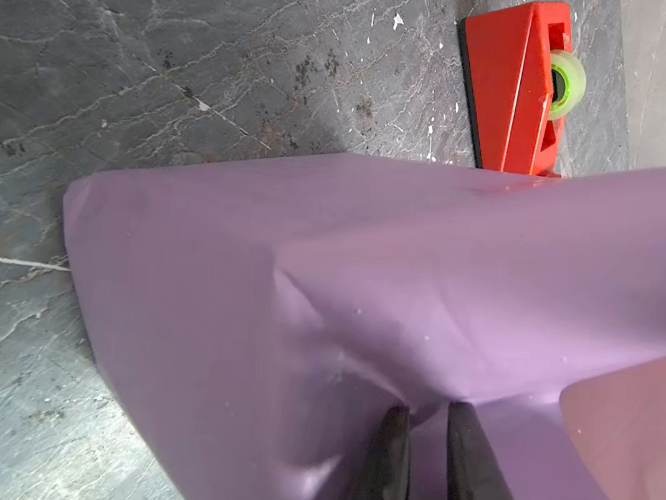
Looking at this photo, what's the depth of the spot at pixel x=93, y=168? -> 18.0 cm.
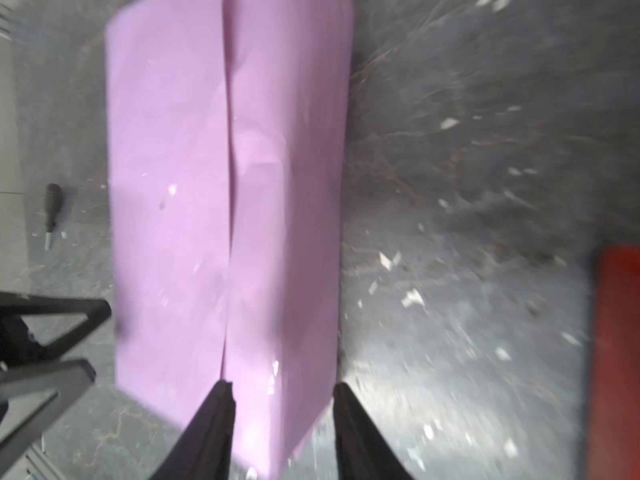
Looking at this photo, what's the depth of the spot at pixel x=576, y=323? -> 14.0 cm.
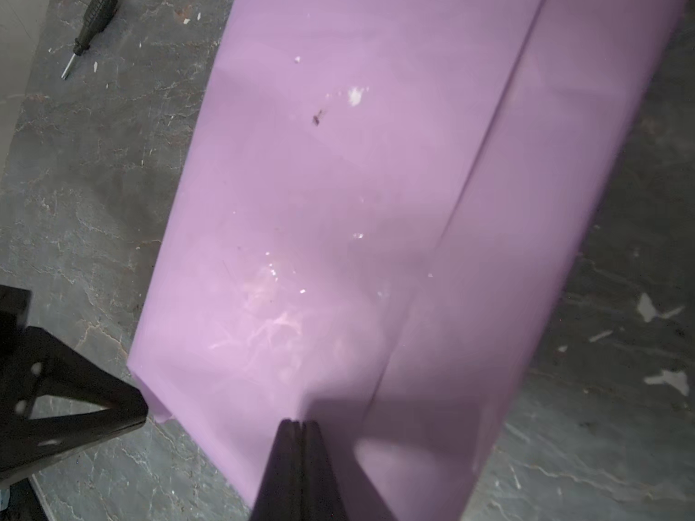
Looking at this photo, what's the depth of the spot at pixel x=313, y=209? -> 9.9 cm.
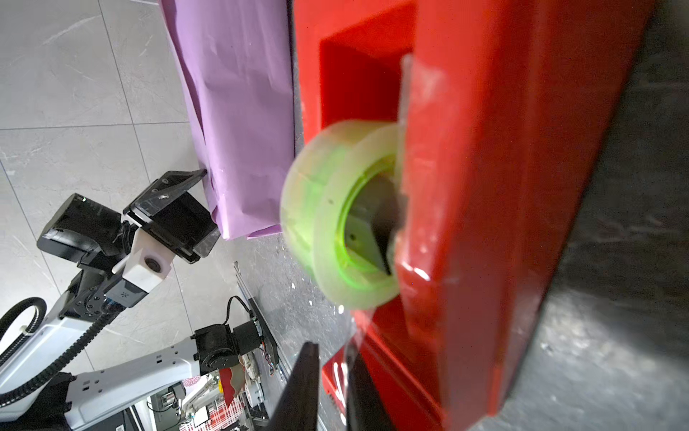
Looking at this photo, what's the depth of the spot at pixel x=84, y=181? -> 61.2 cm.
